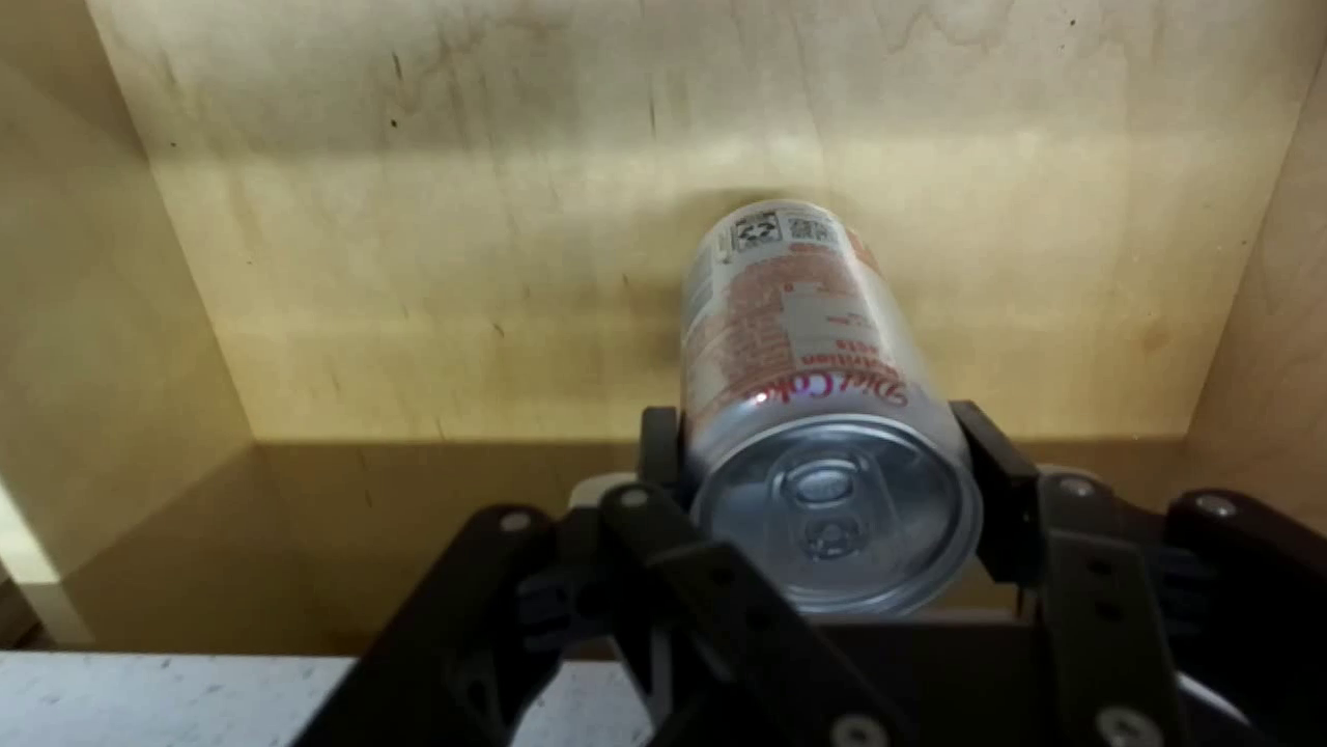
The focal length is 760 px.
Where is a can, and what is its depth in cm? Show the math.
Position in the image: (798, 322)
Edges: (687, 481), (922, 359)
Apparent span = sqrt((922 - 687)**2 + (481 - 359)**2) = 265 px
Actual span ~ 5.5 cm
Depth = focal length * actual span / apparent span = 760 * 5.5 / 265 = 15.8 cm
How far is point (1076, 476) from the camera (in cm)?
12.8
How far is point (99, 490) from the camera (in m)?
0.219
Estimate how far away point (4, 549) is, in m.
0.200
